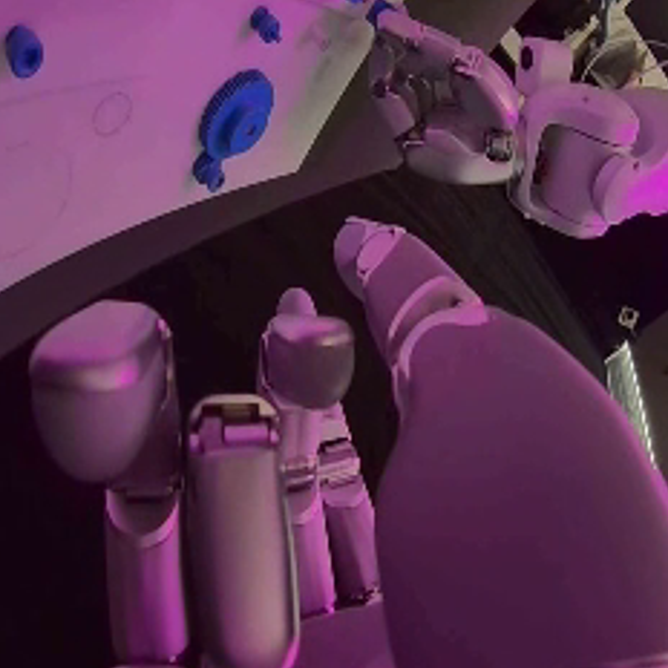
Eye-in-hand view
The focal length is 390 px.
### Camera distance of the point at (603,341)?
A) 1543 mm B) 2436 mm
B

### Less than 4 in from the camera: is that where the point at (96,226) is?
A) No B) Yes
A

